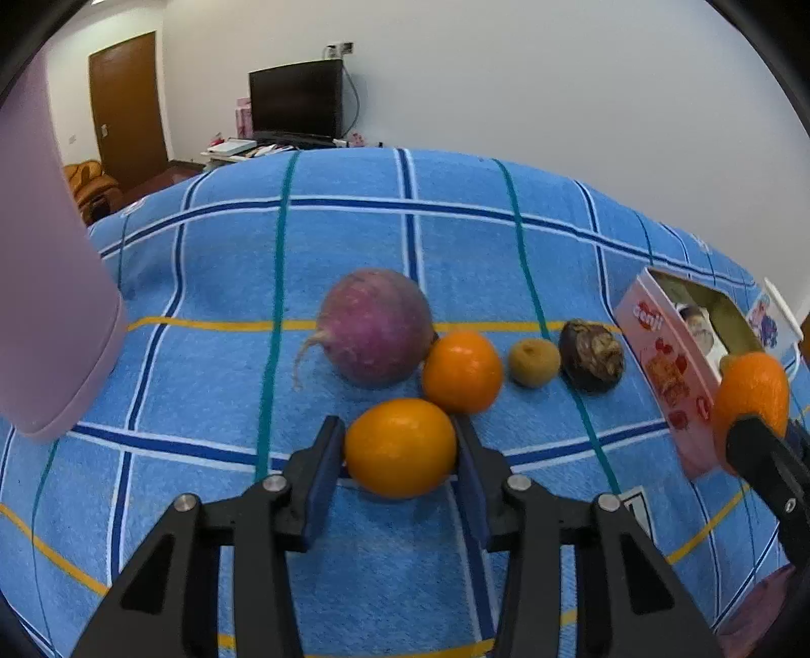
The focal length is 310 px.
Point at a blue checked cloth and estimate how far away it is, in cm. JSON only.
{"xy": [355, 228], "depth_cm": 17.9}
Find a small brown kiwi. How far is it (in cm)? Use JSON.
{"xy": [534, 362], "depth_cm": 14.1}
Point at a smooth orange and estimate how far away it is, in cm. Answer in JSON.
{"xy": [401, 447], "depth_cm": 9.5}
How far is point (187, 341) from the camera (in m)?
0.15
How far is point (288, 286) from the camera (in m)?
0.17
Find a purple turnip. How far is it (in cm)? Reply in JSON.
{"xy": [376, 327], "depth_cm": 11.6}
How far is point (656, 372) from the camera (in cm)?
15.5
